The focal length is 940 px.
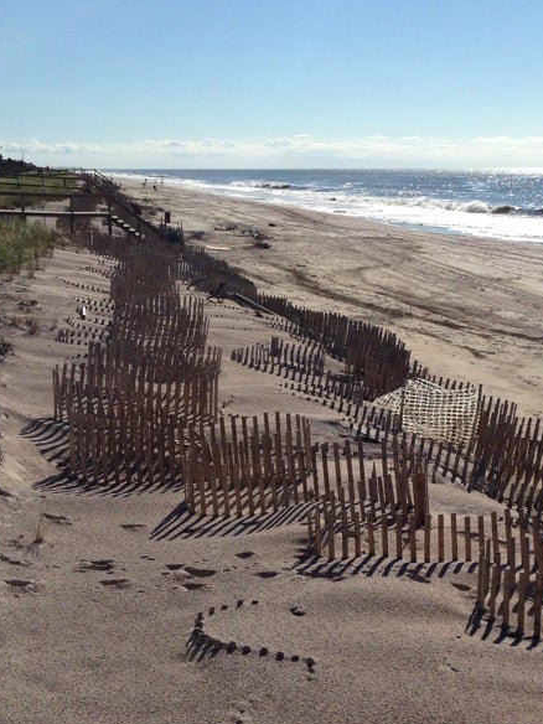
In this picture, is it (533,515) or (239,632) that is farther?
(533,515)

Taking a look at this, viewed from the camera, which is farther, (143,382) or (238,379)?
(238,379)

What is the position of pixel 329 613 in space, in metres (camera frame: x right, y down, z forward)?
(0.36, 1.59, 5.84)

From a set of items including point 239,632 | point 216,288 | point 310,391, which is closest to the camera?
point 239,632

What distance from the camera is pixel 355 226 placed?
159 feet

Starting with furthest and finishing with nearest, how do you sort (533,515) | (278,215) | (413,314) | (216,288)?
(278,215)
(413,314)
(216,288)
(533,515)

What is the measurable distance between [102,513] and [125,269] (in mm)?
11411

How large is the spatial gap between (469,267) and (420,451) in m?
24.2

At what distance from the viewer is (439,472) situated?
904cm

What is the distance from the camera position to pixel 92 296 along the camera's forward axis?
16674 millimetres

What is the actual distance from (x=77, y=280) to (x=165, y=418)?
32.5ft

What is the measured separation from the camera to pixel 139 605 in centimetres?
600

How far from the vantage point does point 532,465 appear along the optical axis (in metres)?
9.10

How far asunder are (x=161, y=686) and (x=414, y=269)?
26842 millimetres

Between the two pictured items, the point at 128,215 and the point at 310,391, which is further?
the point at 128,215

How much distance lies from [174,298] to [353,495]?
8.42 metres

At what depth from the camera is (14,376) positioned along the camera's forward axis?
10.8 metres

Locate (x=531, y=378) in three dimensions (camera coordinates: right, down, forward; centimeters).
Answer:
(448, 29, 1593)

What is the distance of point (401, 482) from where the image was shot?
7.31 metres

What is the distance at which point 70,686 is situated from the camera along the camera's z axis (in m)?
5.01

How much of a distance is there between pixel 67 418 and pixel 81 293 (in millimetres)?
7686

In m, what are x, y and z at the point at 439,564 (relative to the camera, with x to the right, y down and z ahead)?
(1.22, 1.47, 6.66)

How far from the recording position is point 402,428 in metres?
10.6
